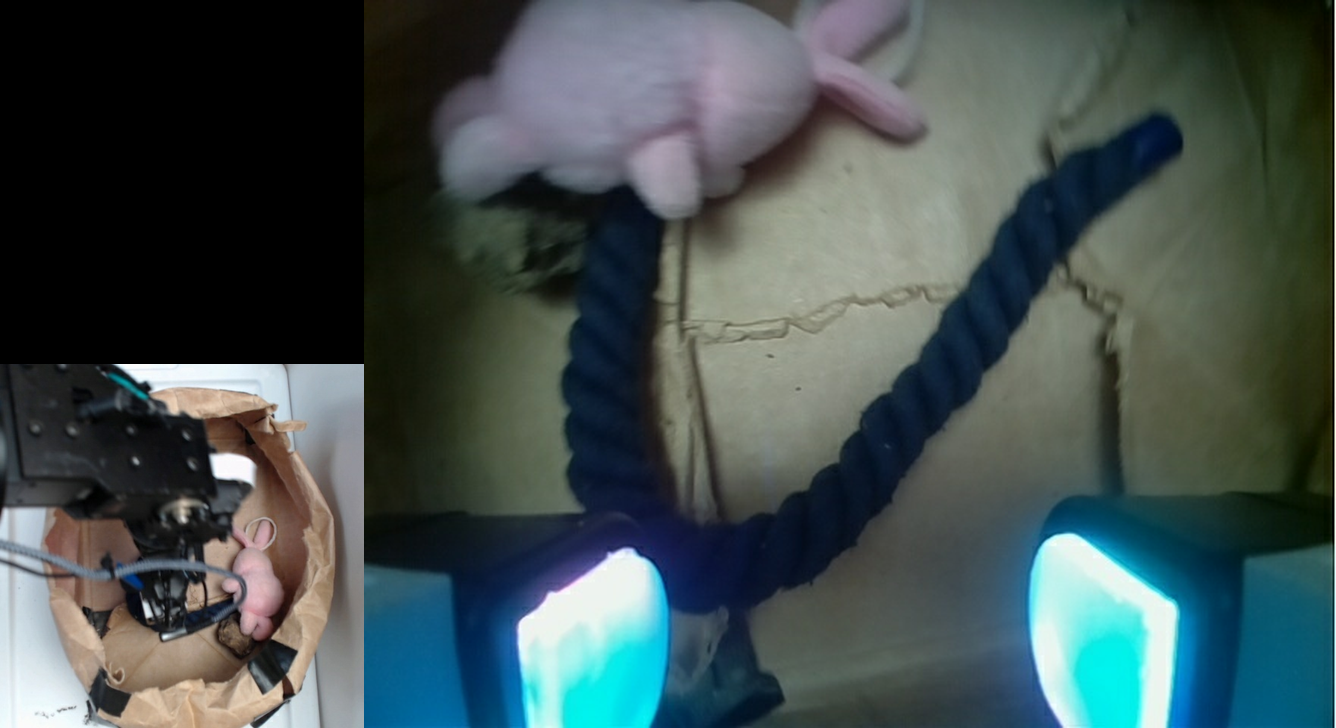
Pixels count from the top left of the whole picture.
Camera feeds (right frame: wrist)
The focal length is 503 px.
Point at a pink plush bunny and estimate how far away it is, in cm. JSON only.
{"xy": [638, 93], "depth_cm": 8.6}
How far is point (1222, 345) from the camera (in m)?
0.120
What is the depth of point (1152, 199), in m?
0.117
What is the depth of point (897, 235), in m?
0.125
